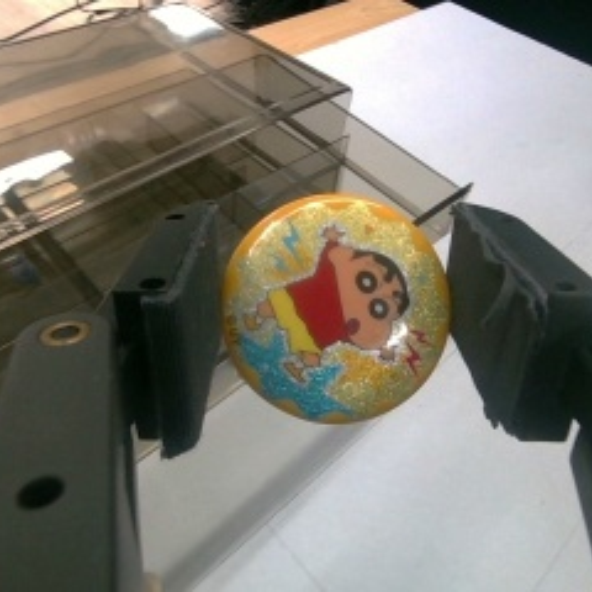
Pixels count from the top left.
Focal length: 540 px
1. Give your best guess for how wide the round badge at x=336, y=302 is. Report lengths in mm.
39 mm
